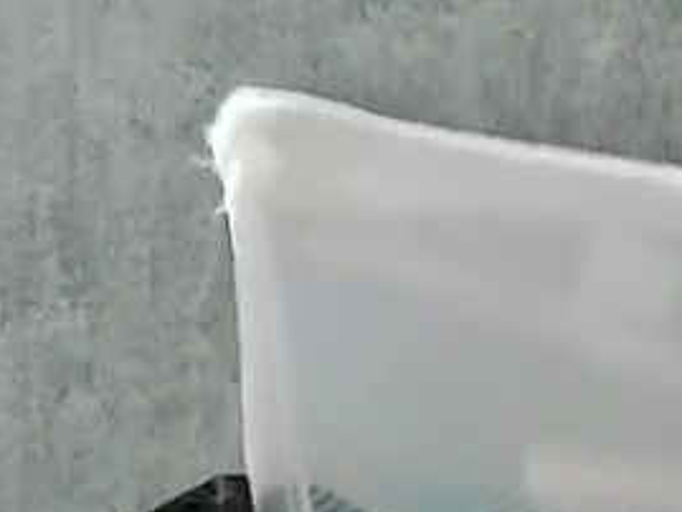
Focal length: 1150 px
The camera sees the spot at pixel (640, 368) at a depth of 9 in.
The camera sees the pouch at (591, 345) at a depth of 9 in.
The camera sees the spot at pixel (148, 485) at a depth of 11 in.
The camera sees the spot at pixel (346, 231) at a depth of 10 in.
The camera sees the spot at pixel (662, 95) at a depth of 12 in.
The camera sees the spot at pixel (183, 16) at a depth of 12 in.
